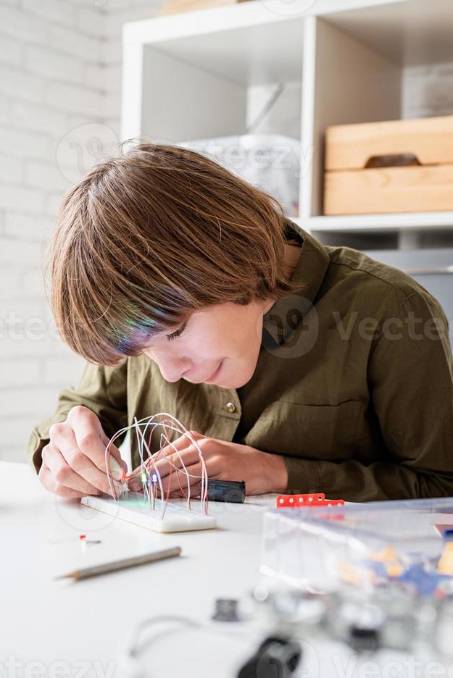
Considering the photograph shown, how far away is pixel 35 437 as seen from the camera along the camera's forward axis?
1.19 metres

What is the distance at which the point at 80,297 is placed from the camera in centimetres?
90

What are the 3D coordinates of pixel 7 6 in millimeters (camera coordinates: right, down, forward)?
(-632, -959, 2448)

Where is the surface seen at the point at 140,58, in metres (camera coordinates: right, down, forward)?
(-0.20, -0.67, 2.03)

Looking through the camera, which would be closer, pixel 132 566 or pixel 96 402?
pixel 132 566

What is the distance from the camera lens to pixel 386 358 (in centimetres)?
112

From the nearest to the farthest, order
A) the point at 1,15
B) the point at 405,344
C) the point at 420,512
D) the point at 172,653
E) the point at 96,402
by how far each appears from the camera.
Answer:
the point at 172,653 → the point at 420,512 → the point at 405,344 → the point at 96,402 → the point at 1,15

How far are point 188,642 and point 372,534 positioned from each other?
0.46ft

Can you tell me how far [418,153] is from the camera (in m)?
1.68

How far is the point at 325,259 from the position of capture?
46.8 inches

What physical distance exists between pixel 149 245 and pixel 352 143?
991 mm

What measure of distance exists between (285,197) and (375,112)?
0.36 meters

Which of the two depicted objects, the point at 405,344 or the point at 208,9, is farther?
the point at 208,9

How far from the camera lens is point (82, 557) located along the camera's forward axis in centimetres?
71

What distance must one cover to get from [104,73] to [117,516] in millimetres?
2133

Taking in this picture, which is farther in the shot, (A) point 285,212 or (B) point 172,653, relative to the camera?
(A) point 285,212

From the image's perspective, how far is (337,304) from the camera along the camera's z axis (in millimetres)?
1164

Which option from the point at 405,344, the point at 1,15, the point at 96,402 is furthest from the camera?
the point at 1,15

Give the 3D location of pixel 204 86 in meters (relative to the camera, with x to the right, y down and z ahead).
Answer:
(-0.06, -0.65, 2.18)

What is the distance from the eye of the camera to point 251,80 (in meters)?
2.24

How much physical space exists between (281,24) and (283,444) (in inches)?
42.3

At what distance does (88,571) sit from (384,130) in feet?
4.27

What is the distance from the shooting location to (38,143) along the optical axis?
101 inches
